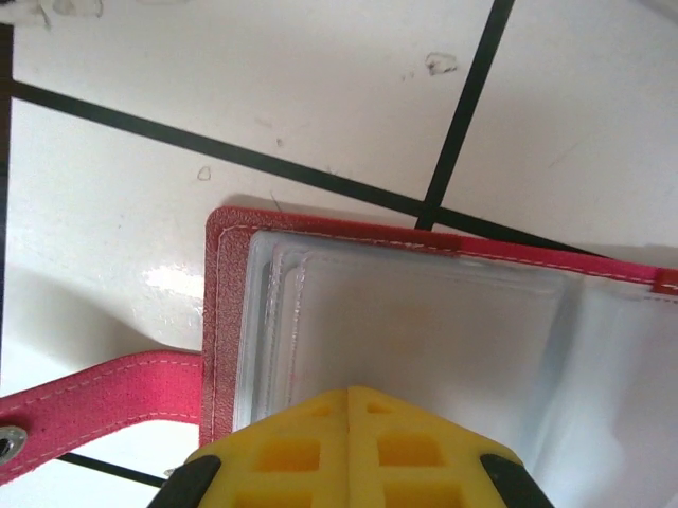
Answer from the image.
Checking: how far is the spot at (x=296, y=273) from my camera right now? Report lengths in inches.
3.7 inches

So how far is the red card holder near (x=222, y=319) from the spot at (x=245, y=152)? Report lengths in inches.
1.6 inches

Find the distance between the red card holder near (x=222, y=319) and the camera. Report lengths in inches.
4.1 inches

What depth would a depth sensor at the camera report for the spot at (x=590, y=107)? Report lengths in inches.
3.4 inches

